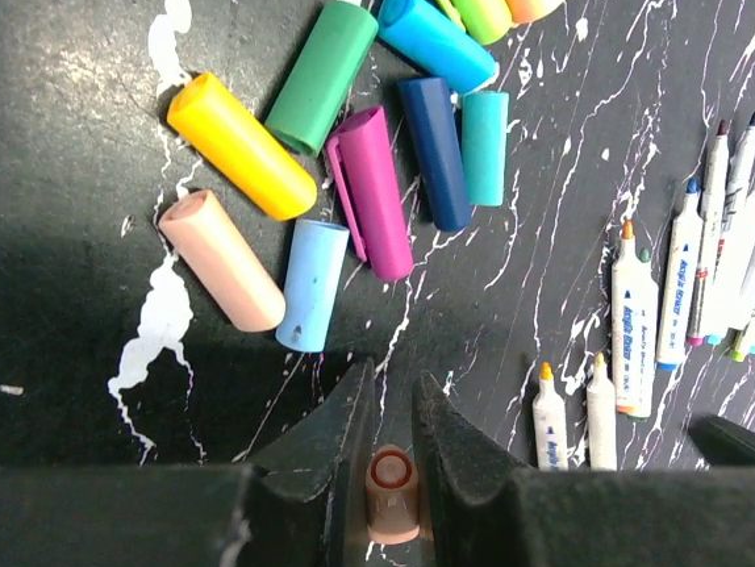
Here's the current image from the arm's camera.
(1) width of the peach pen cap located at (196, 224)? Reply in plain English.
Solution: Around 1.2 cm across.
(2) Estimate the camera's range to the peach pen cap located at (196, 224). Reply in plain English.
Solution: It's 9.7 cm away.
(3) Please estimate how far the peach pen cap located at (196, 224) lies from the white pen located at (685, 242). Reply in plain English.
Solution: 23.7 cm
